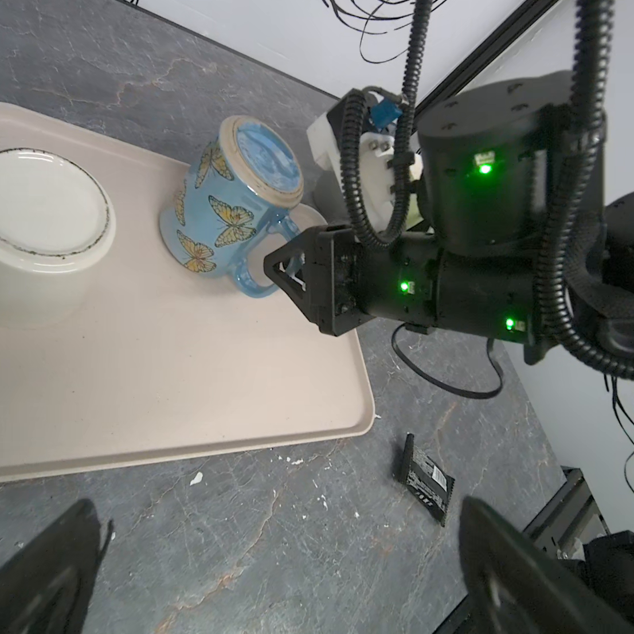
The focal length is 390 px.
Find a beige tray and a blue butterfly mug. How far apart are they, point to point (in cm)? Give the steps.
Beige tray: at (180, 370), depth ≈ 31.7 cm
Blue butterfly mug: at (241, 188), depth ≈ 28.9 cm
Difference in the image plane ≈ 14.3 cm
Depth difference = 31.7 - 28.9 = 2.8 cm
Distance = sqrt(difference in the image plane^2 + depth difference^2) = sqrt(14.3^2 + 2.8^2) = 14.6 cm
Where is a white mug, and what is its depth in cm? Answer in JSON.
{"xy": [35, 224], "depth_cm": 21.6}
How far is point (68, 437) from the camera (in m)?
0.253
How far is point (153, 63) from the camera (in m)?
0.458
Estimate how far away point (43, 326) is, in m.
0.270
